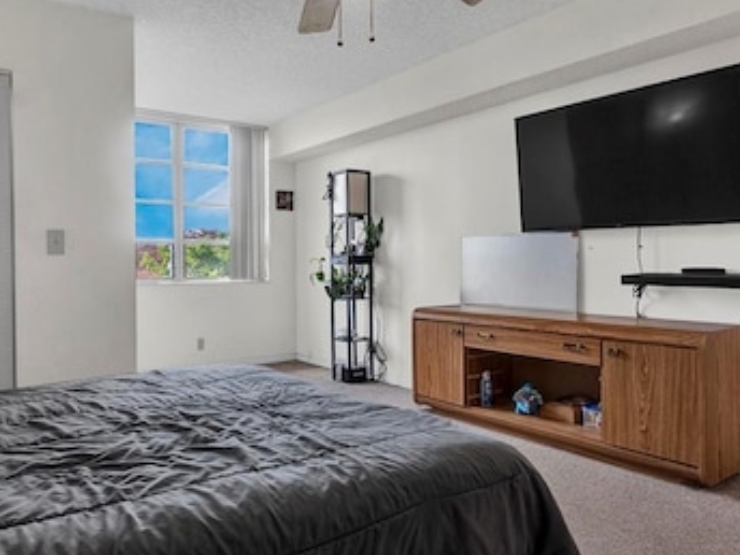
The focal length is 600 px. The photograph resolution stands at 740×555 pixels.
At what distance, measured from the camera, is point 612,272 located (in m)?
3.81

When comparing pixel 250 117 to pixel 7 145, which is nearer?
pixel 7 145

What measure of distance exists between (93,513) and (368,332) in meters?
4.53

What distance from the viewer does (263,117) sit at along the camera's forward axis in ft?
19.1

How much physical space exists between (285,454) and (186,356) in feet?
14.7

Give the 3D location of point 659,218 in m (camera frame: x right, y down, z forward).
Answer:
(1.50, -0.31, 3.39)

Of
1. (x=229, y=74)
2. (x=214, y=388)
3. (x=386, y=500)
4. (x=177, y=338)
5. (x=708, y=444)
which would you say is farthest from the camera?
(x=177, y=338)

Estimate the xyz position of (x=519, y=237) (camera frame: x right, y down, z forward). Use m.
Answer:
(0.99, -0.27, 4.24)

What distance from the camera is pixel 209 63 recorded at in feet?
13.8

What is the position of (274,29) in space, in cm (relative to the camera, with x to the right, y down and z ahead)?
(-60, -152, 364)

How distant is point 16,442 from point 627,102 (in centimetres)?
335

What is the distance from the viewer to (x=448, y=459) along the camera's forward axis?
148cm

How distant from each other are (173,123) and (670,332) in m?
4.63

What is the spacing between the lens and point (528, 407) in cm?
391

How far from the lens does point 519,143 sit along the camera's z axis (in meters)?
4.07

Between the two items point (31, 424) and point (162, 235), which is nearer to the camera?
point (31, 424)

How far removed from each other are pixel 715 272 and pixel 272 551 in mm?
2947

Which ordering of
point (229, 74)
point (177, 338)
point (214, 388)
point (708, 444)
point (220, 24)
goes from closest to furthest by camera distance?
point (214, 388) < point (708, 444) < point (220, 24) < point (229, 74) < point (177, 338)

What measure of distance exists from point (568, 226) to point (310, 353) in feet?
10.7

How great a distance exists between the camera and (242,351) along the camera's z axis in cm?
602

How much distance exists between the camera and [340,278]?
17.9 feet

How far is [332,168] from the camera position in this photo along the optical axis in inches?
235

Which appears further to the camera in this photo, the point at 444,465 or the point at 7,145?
the point at 7,145
